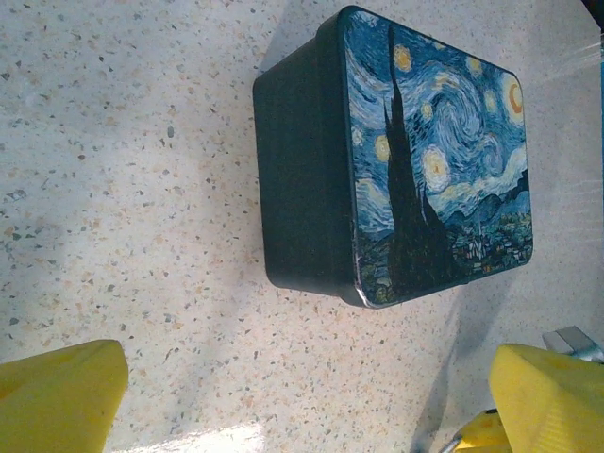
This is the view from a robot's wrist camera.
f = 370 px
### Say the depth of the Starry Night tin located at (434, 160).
About 18.3 cm from the camera.

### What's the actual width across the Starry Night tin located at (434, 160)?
Close to 12.6 cm.

